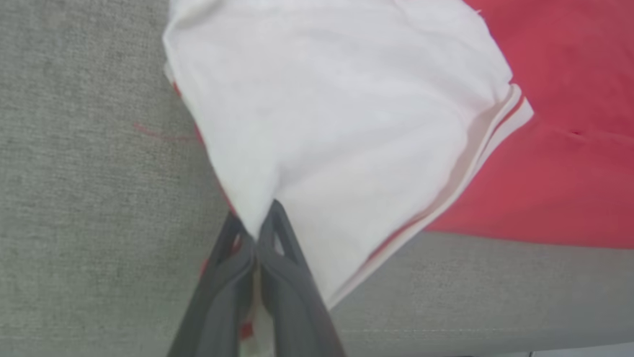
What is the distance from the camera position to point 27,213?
104 mm

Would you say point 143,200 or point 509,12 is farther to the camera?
point 509,12

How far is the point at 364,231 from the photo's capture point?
0.136m

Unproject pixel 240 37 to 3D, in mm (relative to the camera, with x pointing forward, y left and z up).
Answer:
(129, 28, 52)

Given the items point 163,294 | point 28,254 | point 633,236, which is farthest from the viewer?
point 633,236

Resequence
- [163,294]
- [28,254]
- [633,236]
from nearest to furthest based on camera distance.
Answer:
[28,254], [163,294], [633,236]

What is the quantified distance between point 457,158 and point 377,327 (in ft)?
0.294

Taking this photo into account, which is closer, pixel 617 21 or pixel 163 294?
pixel 163 294

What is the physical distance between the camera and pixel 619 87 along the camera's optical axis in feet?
0.805

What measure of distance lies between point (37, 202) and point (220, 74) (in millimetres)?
76

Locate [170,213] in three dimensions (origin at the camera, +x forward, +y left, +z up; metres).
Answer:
(0.125, 0.054, -0.013)

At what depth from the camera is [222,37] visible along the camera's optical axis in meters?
0.127

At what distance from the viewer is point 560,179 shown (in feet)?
0.688

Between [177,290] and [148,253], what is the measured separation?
0.75 inches

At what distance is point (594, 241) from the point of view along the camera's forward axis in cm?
23.8

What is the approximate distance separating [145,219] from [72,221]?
0.024 metres

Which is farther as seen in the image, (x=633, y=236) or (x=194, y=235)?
(x=633, y=236)

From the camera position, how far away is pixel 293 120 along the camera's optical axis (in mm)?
129

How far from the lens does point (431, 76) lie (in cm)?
15.5

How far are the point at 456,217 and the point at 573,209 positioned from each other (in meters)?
0.087

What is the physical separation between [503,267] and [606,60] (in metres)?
0.150

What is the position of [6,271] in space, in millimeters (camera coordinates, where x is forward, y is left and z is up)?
(104, 103, -31)

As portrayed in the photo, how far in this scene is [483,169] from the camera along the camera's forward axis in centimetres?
18.4
